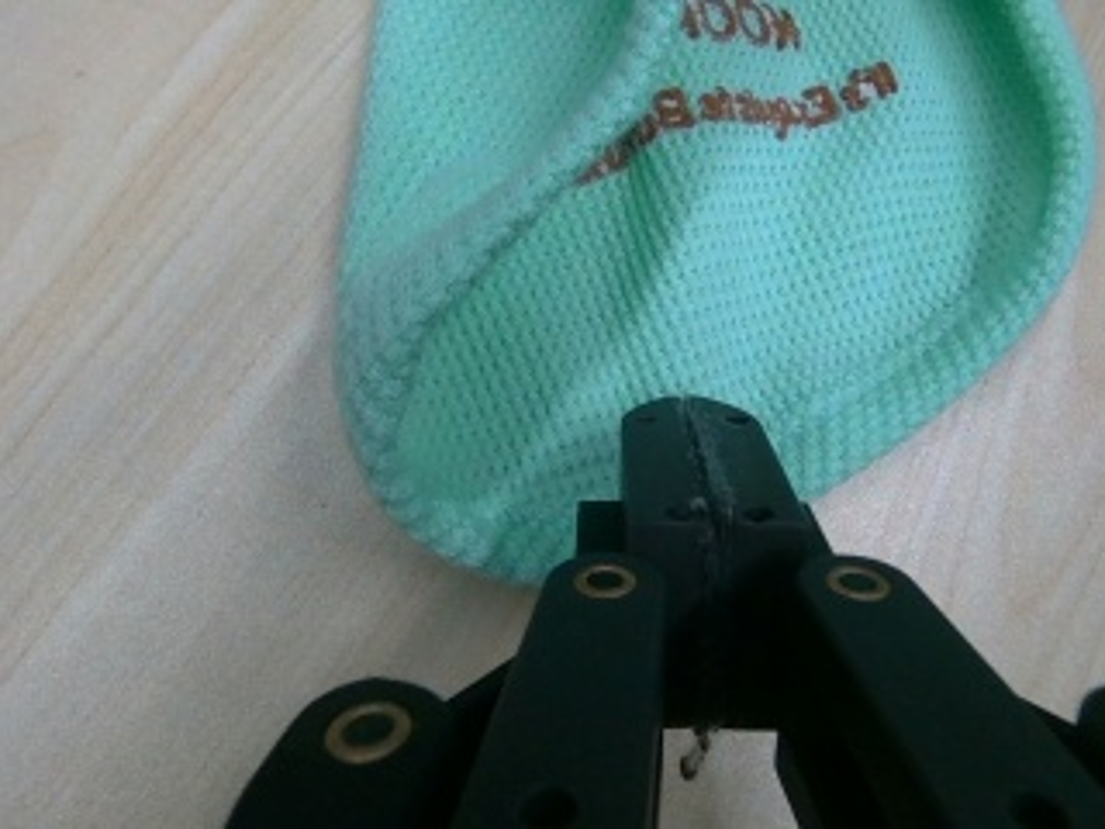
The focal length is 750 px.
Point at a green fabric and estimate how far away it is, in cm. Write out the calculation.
Position in the image: (802, 267)
Edge pixels: (340, 290), (1051, 290)
Apparent size = 1051 - 340 = 711 px
True size ≈ 12.0 cm
Distance = focal length × true size / apparent size = 750 × 12.0 / 711 = 12.7 cm
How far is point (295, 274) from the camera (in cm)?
11.7
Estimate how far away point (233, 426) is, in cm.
11.0
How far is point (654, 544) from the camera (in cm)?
7.4
